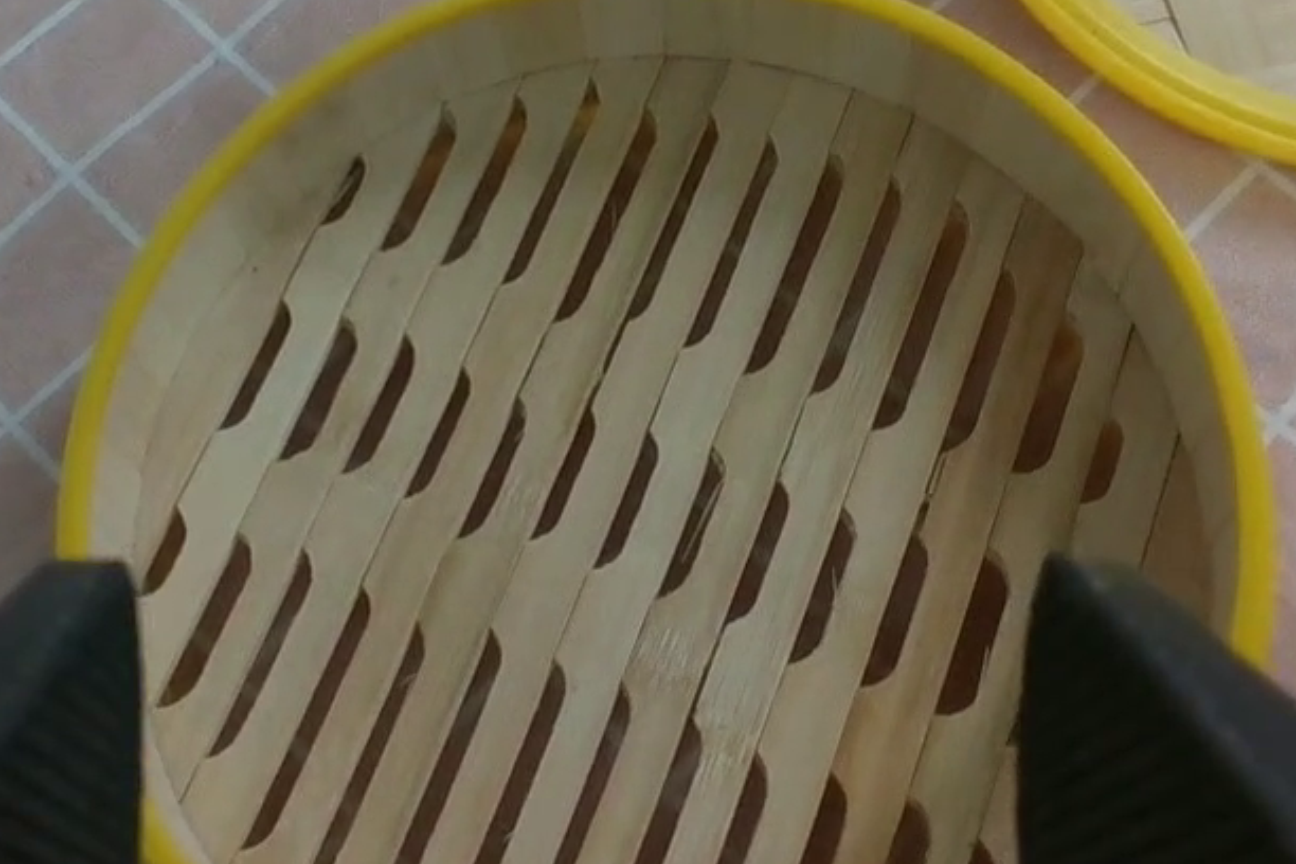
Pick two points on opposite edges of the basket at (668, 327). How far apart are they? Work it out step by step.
Real size: about 21.8 cm
Edges: (70, 447), (1258, 440)
Size in the image = sqrt((1258 - 70)^2 + (447 - 440)^2) = 1188 px
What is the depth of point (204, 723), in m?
0.372
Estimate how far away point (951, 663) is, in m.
0.366
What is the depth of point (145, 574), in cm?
39.0
